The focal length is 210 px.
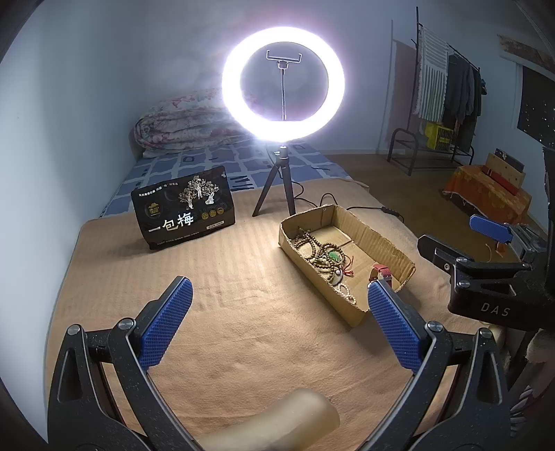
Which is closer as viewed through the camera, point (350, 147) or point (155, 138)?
point (155, 138)

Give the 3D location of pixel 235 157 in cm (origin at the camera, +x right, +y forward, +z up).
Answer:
(-20.2, 97.5, 29.0)

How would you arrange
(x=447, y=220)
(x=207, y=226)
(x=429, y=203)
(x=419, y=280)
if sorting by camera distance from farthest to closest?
1. (x=429, y=203)
2. (x=447, y=220)
3. (x=207, y=226)
4. (x=419, y=280)

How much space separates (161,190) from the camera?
0.43 meters

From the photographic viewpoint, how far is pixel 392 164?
1.87 meters

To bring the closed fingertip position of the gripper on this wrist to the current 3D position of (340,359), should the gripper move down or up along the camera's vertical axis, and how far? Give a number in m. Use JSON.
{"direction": "down", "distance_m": 0.186}

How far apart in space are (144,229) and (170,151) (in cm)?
80.3

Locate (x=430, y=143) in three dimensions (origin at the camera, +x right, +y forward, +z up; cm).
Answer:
(156.1, 168.5, 77.6)

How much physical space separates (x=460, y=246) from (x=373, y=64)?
1759 mm

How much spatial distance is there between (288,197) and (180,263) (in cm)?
30.0

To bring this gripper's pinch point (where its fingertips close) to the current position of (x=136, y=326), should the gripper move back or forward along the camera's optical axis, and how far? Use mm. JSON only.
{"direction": "back", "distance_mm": 65}

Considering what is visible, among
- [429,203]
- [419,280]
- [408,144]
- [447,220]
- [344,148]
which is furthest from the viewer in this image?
[344,148]

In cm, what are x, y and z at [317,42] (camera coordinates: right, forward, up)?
(8.0, 31.6, 35.5)

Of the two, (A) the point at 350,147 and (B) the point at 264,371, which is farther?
(A) the point at 350,147

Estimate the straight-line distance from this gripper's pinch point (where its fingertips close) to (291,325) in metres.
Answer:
0.24

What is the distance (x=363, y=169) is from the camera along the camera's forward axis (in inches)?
68.99

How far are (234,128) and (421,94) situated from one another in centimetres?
168.1

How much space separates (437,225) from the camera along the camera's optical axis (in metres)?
1.12

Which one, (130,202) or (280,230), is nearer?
(280,230)

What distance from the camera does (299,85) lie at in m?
0.40

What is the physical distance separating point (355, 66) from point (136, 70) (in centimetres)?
178.6

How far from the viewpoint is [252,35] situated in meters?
0.28

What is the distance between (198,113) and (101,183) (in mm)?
629

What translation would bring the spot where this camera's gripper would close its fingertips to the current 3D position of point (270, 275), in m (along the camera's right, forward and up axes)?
(-0.015, 0.285, -0.077)

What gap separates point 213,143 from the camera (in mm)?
1123

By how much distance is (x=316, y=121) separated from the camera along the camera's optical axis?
445 mm

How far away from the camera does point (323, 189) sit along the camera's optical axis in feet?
2.31
